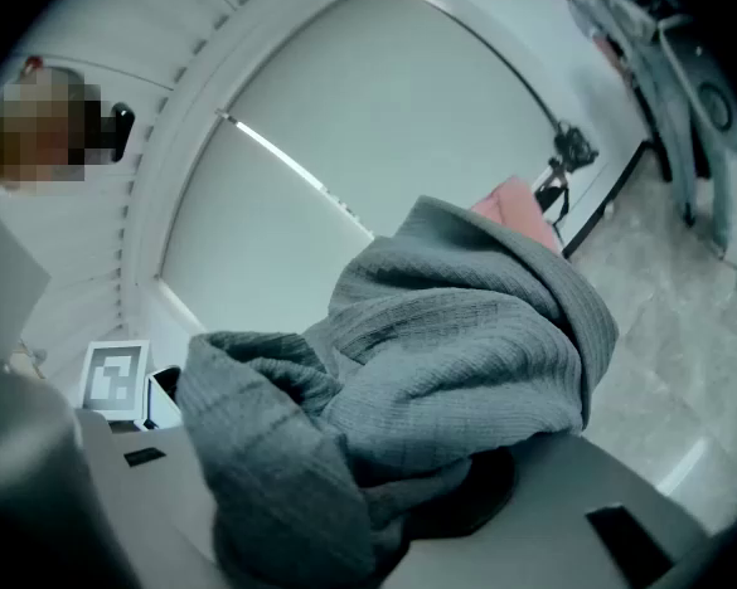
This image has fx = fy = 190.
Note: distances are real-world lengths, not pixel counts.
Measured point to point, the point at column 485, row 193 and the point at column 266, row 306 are 176.0 centimetres apart.
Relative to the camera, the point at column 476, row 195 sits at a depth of 107.2 centimetres.
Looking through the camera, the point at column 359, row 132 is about 96.5 centimetres away.
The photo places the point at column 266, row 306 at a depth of 137.3 centimetres.
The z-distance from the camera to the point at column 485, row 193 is 106.1 centimetres.
